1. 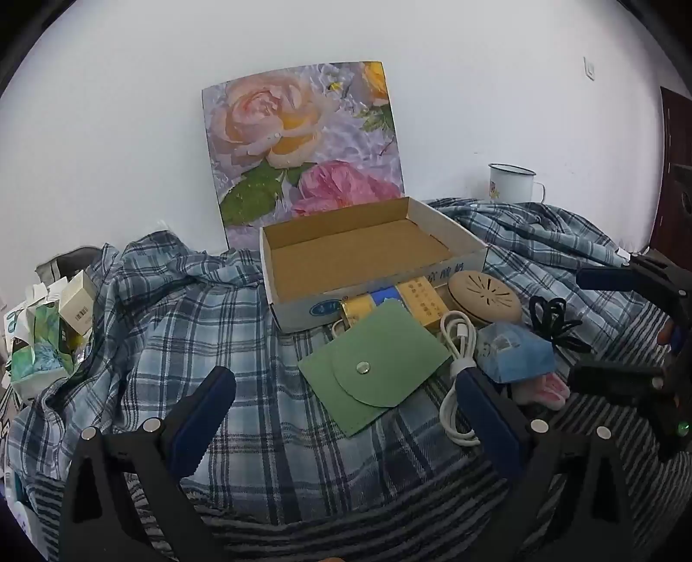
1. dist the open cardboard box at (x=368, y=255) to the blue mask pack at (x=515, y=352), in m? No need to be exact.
~0.24 m
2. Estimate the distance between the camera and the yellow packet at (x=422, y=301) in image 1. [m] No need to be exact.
Around 0.23 m.
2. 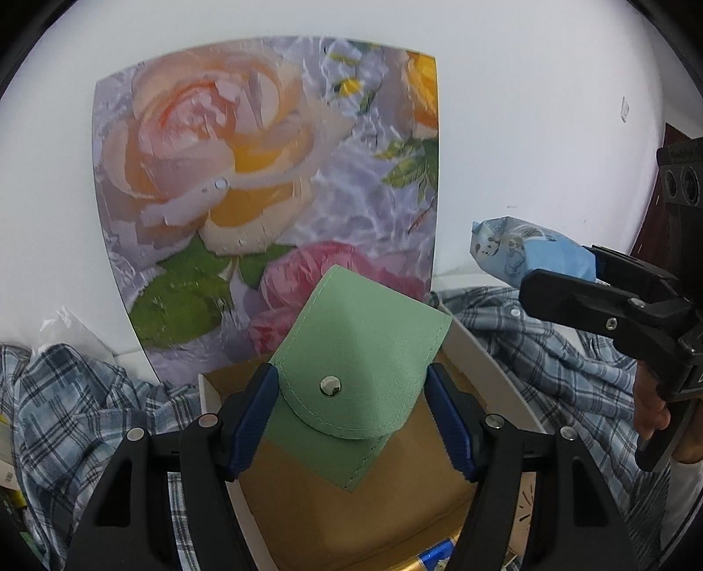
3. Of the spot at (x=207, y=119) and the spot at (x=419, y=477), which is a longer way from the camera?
The spot at (x=419, y=477) is further.
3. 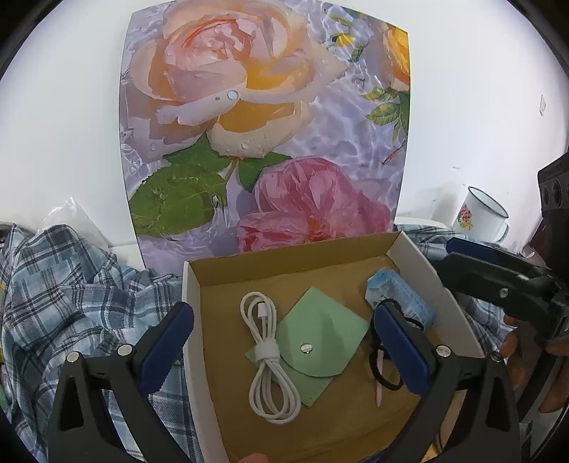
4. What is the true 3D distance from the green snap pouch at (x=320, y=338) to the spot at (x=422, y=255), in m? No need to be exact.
Approximately 0.15 m.
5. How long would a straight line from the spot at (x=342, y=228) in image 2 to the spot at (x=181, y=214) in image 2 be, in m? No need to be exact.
Estimated: 0.13 m.
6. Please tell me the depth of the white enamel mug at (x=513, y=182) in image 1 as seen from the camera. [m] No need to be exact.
I'd estimate 0.41 m.
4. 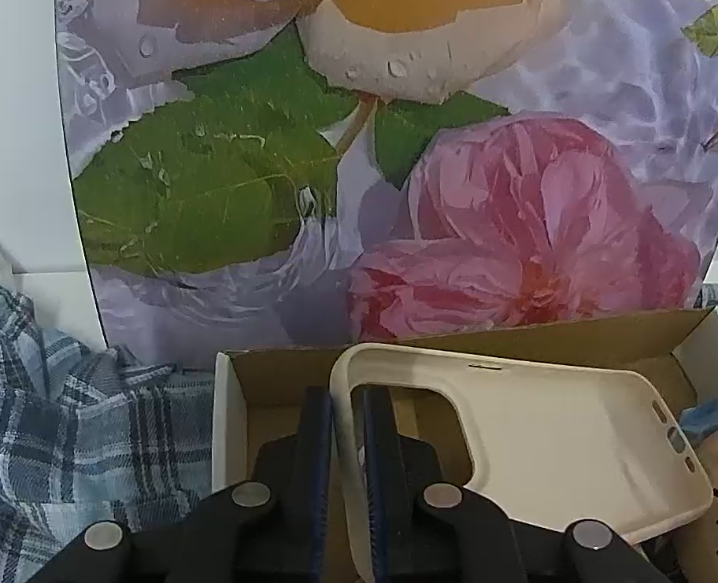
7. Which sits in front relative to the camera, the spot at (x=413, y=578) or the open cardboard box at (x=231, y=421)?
That's the spot at (x=413, y=578).
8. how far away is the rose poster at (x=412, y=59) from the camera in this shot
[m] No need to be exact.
The depth is 0.15 m.
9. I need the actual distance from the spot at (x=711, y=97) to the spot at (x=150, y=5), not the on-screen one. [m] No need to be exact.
It's about 0.22 m.
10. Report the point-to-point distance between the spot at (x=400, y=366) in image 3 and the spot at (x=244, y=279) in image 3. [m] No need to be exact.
roughly 0.17 m
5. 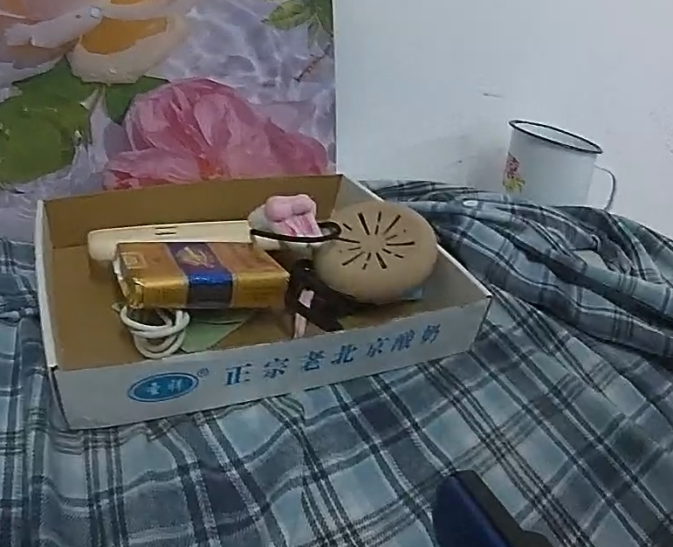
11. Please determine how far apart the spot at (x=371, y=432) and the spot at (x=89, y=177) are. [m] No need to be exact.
Straight line: 0.27 m.
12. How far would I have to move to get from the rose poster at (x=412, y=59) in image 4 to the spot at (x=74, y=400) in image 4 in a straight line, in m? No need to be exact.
I'd say 0.18 m.
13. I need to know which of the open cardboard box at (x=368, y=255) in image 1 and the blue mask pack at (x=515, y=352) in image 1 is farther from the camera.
The farther one is the open cardboard box.
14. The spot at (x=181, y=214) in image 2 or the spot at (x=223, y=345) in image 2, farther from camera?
I think the spot at (x=223, y=345) in image 2.
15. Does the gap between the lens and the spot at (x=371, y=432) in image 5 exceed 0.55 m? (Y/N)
N.
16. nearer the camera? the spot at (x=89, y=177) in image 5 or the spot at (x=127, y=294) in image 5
The spot at (x=127, y=294) in image 5, by the look of it.
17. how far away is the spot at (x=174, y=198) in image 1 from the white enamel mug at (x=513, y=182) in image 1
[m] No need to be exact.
0.63 m
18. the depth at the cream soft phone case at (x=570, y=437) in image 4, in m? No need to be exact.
0.16 m from the camera.
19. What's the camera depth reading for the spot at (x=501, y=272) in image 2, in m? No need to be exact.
About 0.11 m.
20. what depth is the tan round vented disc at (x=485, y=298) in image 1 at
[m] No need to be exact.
It's 0.22 m away.
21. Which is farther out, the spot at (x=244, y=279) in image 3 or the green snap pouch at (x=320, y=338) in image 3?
That's the spot at (x=244, y=279) in image 3.
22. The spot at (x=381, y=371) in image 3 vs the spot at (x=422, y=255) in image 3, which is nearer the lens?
The spot at (x=381, y=371) in image 3, I think.
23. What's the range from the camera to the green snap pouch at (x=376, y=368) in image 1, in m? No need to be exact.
About 0.18 m from the camera.
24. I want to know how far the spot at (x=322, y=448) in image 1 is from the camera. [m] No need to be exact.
It's 0.15 m away.
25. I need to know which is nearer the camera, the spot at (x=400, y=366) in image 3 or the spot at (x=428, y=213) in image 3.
The spot at (x=400, y=366) in image 3 is the nearer one.
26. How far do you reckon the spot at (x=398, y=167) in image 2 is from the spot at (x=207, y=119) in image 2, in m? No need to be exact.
About 0.16 m apart.
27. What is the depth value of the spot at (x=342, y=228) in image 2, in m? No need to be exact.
Close to 0.22 m.
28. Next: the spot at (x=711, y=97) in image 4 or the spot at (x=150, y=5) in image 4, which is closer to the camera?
The spot at (x=150, y=5) in image 4, I think.
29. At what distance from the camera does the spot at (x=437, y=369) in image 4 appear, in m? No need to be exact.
Around 0.16 m.
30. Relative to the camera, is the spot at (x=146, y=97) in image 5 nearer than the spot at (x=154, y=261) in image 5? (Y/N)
N.
